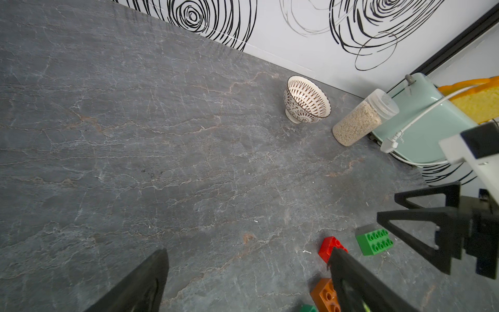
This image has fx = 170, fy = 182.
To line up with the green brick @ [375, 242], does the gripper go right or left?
right
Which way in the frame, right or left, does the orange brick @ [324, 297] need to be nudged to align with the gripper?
left
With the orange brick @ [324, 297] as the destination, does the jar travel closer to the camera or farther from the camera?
closer
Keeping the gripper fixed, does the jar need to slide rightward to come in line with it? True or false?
false
